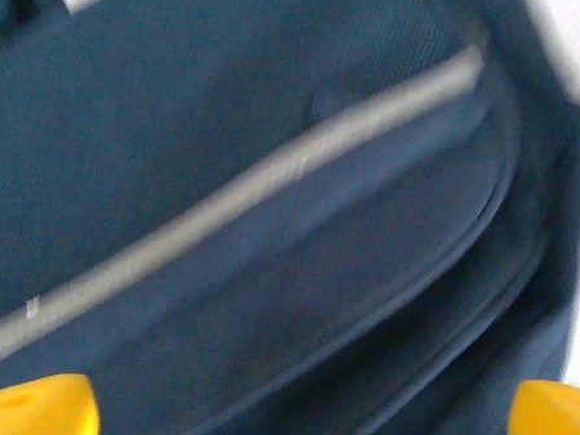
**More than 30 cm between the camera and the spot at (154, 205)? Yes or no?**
No.

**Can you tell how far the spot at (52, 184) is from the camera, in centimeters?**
17.4 cm.

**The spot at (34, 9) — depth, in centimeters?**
20.6 cm.

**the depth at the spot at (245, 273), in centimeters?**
15.9 cm.

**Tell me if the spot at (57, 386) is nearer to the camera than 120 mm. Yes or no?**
Yes.

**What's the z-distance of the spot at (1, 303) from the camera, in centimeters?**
16.2 cm.

